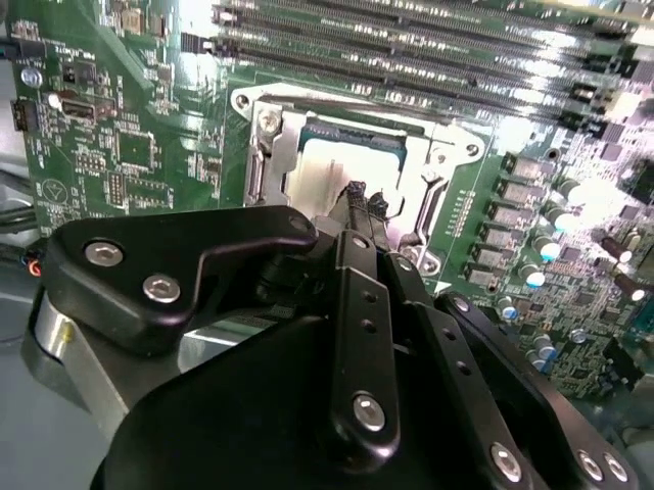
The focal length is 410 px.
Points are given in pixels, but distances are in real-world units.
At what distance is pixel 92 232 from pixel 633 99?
166mm

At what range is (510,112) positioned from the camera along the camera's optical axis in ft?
0.504

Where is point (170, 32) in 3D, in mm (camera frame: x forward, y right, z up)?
(153, -59, 80)

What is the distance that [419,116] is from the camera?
15.7cm

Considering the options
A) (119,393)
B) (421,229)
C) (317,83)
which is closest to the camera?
(119,393)

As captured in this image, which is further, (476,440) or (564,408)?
(564,408)

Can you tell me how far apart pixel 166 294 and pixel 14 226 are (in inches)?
7.58

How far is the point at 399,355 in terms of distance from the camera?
91 millimetres

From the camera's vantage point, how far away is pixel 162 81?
161 mm

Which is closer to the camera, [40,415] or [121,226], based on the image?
[121,226]

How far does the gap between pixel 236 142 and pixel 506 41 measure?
10.9 cm

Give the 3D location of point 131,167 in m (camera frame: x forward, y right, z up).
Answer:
(0.179, -0.086, 0.033)

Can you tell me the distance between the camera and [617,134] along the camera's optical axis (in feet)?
0.458

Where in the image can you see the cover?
(434, 164)

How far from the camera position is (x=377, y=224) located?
0.145m

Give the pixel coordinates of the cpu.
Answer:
(329,168)

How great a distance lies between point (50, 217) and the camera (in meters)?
0.195

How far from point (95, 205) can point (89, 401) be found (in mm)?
145

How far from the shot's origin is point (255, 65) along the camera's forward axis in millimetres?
155
